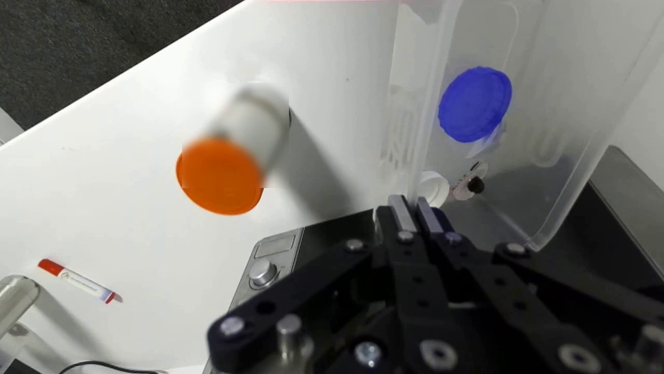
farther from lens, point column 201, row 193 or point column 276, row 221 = point column 276, row 221
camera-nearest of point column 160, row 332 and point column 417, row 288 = point column 417, row 288
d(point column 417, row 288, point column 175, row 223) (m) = 0.51
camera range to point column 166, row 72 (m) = 0.40
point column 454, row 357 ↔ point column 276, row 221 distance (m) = 0.45
